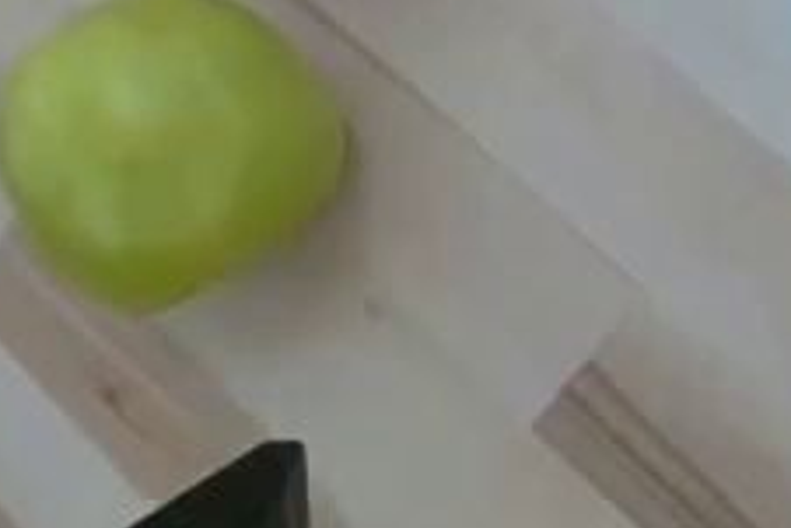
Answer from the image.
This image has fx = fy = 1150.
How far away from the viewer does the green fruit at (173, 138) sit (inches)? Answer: The camera is 9.6 in from the green fruit at (173, 138).
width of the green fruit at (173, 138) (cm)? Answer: Close to 7.4 cm.
